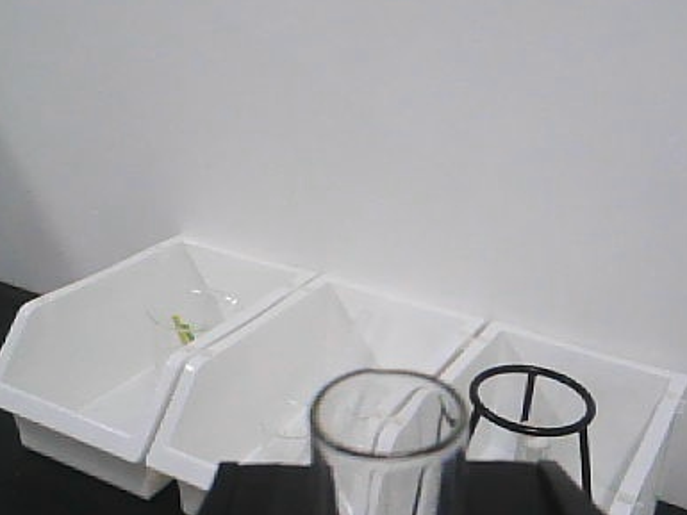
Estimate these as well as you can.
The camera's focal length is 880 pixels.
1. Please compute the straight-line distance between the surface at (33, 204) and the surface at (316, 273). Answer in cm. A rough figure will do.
35
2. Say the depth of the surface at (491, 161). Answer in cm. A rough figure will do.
68
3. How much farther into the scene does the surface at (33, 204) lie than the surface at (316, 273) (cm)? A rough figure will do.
16
